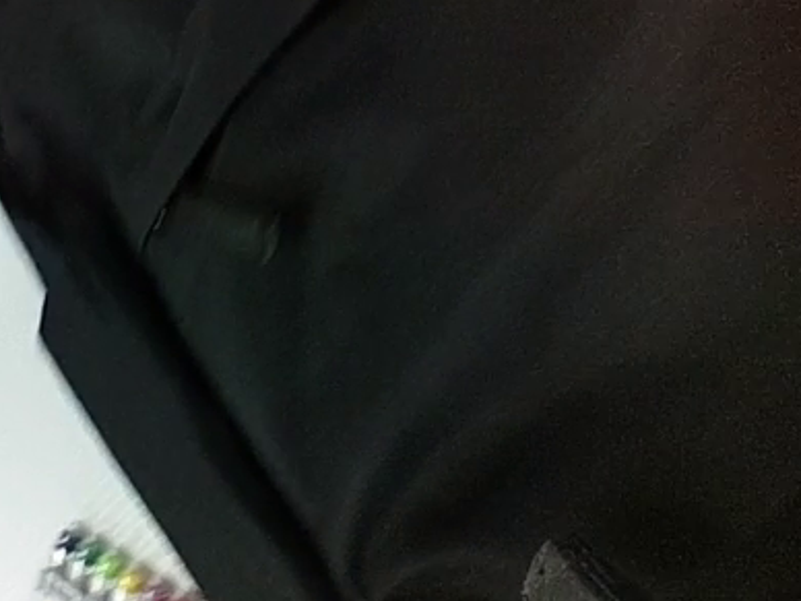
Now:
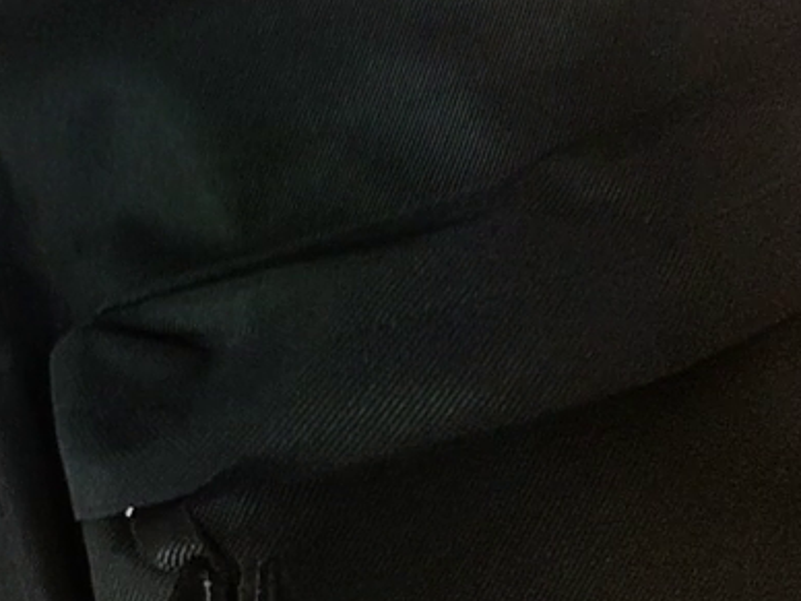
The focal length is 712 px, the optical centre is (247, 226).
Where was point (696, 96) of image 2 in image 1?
out of view
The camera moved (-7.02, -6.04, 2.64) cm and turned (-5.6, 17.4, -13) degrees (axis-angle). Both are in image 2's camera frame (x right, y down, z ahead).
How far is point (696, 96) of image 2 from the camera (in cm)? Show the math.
Match in image 1: out of view, so can't triangulate
Depth by eye ≈ 15.2 cm
